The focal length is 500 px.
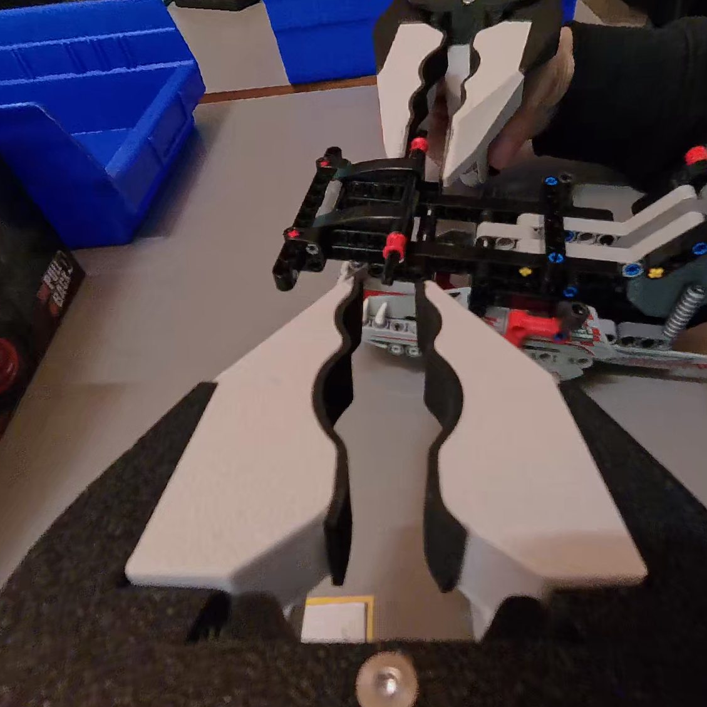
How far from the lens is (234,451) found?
84 millimetres

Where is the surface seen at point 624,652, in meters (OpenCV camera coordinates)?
(0.031, 0.034, 0.055)

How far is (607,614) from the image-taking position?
0.193ft

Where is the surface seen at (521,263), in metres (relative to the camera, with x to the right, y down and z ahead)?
(0.061, -0.032, 0.174)

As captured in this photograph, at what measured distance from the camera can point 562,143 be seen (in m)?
0.31

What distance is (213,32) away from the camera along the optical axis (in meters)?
0.68

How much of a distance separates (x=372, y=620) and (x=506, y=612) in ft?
0.46

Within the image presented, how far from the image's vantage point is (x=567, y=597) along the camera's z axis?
6.1 centimetres

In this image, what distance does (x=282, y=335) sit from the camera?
0.366 feet

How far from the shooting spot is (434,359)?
0.10 metres

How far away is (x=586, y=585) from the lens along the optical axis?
0.203 ft

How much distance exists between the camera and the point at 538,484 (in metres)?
0.07

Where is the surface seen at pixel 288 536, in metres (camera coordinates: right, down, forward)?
(-0.008, 0.025, 0.070)
